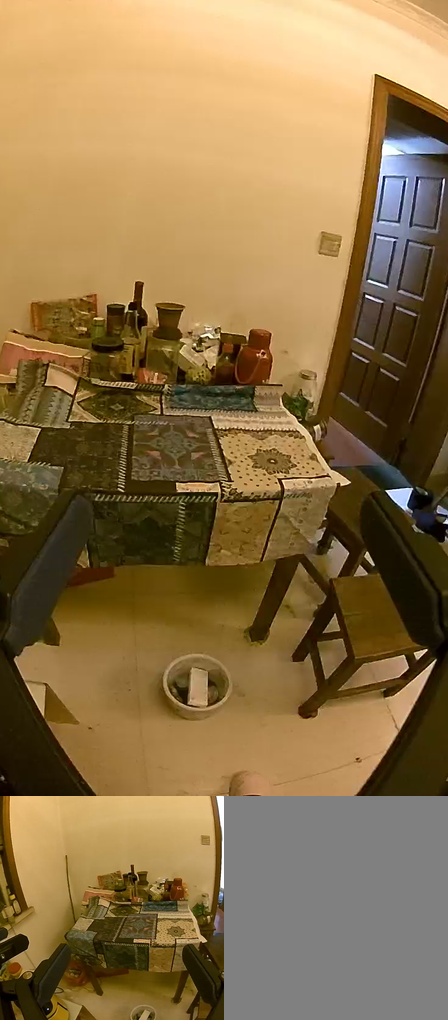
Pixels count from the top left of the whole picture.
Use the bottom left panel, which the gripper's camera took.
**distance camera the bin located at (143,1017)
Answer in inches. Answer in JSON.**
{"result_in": 30.4}

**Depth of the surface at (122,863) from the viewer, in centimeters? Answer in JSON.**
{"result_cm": 132.2}

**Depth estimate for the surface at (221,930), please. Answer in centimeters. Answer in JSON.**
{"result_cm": 159.8}

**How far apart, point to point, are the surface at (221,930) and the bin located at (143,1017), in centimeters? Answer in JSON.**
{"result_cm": 167.1}

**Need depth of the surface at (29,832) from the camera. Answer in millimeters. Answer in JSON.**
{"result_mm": 954}

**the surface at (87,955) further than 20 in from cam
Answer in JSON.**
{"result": true}

